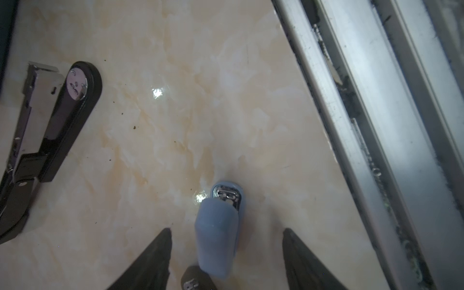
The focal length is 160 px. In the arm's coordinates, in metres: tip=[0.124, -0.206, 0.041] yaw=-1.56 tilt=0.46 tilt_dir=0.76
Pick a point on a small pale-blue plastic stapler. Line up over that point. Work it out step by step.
Small pale-blue plastic stapler: pixel (217, 230)
Going straight down, the gripper lands at: (224, 238)
Gap right in the image ≈ -0.004 m
Gap up in the image ≈ 0.006 m
Image right, in the arm's axes = (cos(yaw), sin(yaw)) = (cos(-1.56), sin(-1.56)) = (0.011, -1.000)
Image up, in the arm's axes = (-sin(yaw), cos(yaw)) = (1.000, 0.011)
Move = gap right × image right + gap up × image up = -0.004 × (0.011, -1.000) + 0.006 × (1.000, 0.011) = (0.006, 0.004) m
Goal = tip + move = (0.124, -0.206) + (0.006, 0.004) = (0.130, -0.202) m
Distance to move = √(0.006² + 0.004²) = 0.007 m
Already lined up (within 0.02 m)? 0.007 < 0.02, so yes
